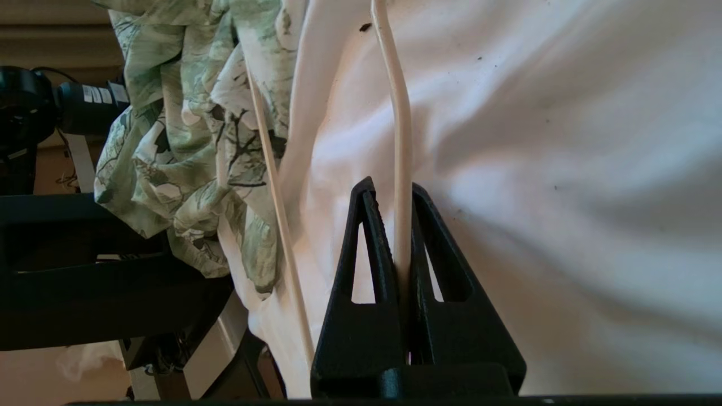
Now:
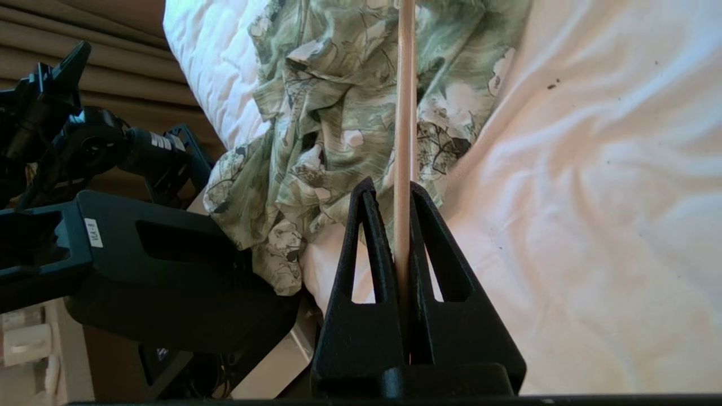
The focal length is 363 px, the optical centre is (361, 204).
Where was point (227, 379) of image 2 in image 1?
[186, 349]
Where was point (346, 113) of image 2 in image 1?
[182, 72]
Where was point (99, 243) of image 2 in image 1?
out of view
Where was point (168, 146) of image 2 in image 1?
[107, 100]
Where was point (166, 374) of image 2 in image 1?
[135, 342]
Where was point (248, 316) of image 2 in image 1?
[174, 304]
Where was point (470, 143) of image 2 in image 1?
[281, 137]
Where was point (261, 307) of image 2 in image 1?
[186, 294]
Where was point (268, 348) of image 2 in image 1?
[206, 331]
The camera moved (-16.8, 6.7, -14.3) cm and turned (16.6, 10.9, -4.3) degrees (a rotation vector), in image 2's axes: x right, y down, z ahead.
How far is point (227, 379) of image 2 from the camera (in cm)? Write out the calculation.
In image 1: (186, 349)
Lens distortion: small
Without the rotation = (186, 349) rotated by (-16.6, -10.9, 4.3) degrees = (24, 503)
Disparity in x = 24 - 227 = -203 px
Pixels from centre = 24 - 361 = -337 px
Depth = (focal length · move right - pixels from centre · move ahead) / disparity = (363 · (-16.8) - (-337) · (-14.3)) / (-203) = (-6098.4 - 4819.1) / (-203) = -10917.5 / (-203) = 53.8 cm
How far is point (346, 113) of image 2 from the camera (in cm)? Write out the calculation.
In image 1: (182, 72)
Lens distortion: small
Without the rotation = (182, 72) rotated by (-16.6, -10.9, 4.3) degrees = (110, 158)
Disparity in x = 110 - 346 = -236 px
Pixels from centre = 110 - 361 = -251 px
Depth = (focal length · move right - pixels from centre · move ahead) / disparity = (363 · (-16.8) - (-251) · (-14.3)) / (-236) = (-6098.4 - 3589.3) / (-236) = -9687.7 / (-236) = 41.0 cm
